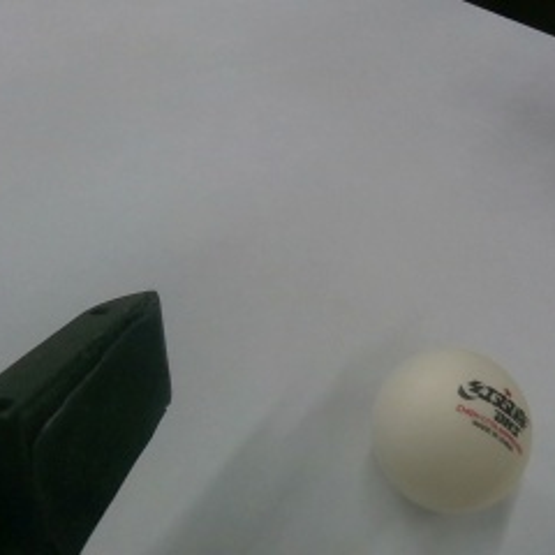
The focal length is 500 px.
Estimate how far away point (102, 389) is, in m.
0.068
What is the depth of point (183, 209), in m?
0.199
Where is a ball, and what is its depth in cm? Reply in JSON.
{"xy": [449, 424], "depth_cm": 11.5}
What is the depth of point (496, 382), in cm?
12.3
